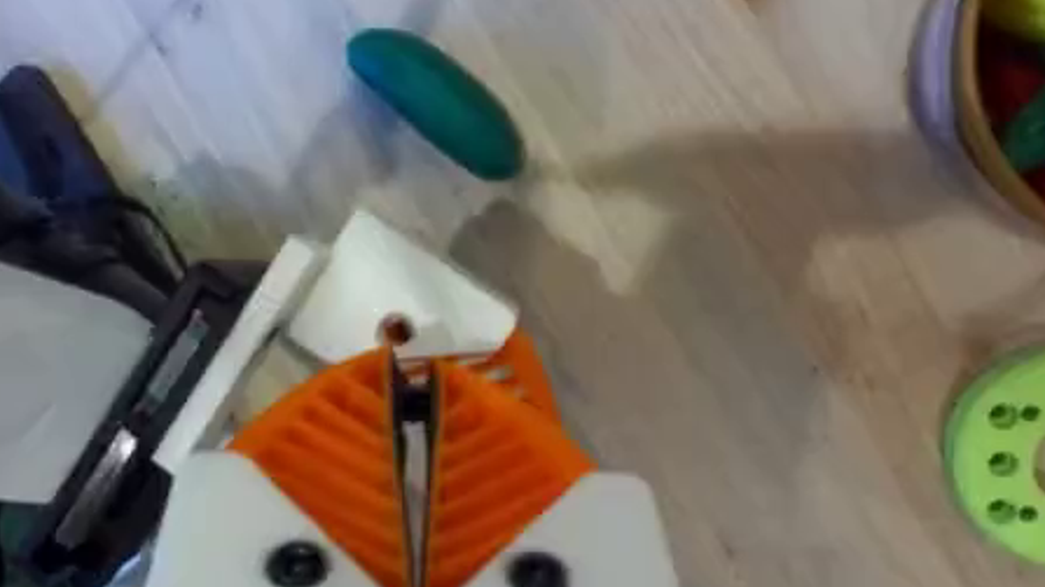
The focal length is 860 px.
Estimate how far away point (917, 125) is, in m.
0.34
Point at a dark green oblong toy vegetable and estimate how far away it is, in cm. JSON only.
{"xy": [436, 97], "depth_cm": 35.6}
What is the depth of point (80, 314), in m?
0.21
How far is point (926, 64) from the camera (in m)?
0.30
